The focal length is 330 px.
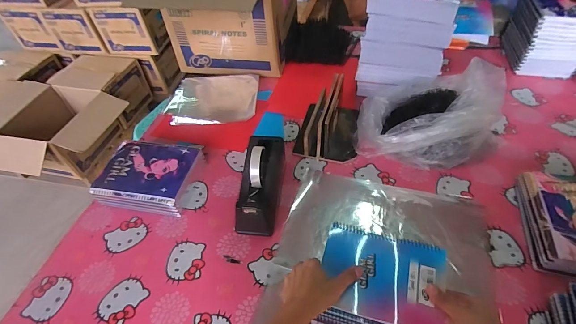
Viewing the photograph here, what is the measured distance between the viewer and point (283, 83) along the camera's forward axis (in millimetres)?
1036

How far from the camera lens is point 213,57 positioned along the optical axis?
105.8cm

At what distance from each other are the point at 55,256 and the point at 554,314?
913 millimetres

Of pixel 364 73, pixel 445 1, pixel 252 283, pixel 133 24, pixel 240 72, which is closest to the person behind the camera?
pixel 252 283

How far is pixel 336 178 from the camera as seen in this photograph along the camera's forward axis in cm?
75.6

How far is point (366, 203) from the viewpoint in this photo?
705mm

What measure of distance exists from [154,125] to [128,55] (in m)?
1.68

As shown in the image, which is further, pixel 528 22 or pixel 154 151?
pixel 528 22

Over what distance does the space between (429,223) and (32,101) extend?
237.3 centimetres

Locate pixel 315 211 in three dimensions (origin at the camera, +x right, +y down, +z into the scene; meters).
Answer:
(0.058, 0.104, 0.695)

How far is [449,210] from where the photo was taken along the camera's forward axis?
27.23 inches

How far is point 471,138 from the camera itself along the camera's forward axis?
0.71m

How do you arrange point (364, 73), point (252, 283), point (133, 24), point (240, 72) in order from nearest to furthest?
point (252, 283) → point (364, 73) → point (240, 72) → point (133, 24)

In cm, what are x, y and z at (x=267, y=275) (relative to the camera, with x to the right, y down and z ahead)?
(-3.9, 21.3, 61.0)

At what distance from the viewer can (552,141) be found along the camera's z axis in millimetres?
806

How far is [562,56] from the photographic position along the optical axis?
93.5 centimetres

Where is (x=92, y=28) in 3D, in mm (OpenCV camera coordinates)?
(-1350, -918, 2250)

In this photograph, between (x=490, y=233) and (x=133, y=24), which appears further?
(x=133, y=24)

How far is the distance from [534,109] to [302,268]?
814 mm

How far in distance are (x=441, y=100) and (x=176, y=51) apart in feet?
2.69

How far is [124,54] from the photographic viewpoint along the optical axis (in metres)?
2.32

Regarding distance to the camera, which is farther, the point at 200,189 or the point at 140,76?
the point at 140,76

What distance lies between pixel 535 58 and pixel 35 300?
1356 millimetres
